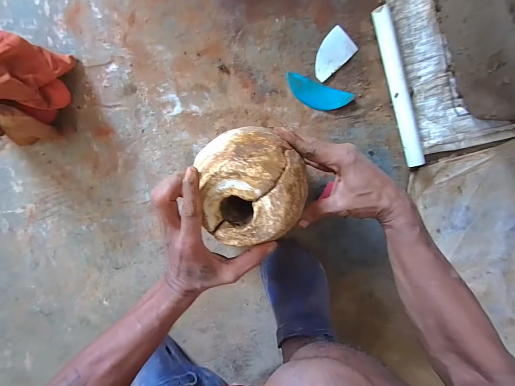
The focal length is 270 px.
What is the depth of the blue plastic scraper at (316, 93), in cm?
46.9
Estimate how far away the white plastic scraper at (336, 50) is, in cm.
46.5
